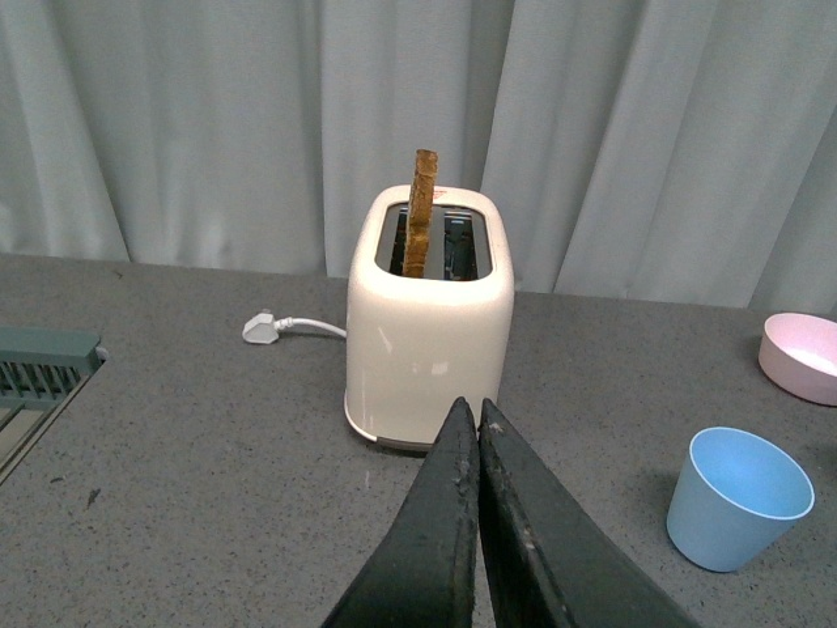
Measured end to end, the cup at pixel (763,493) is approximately 102mm.
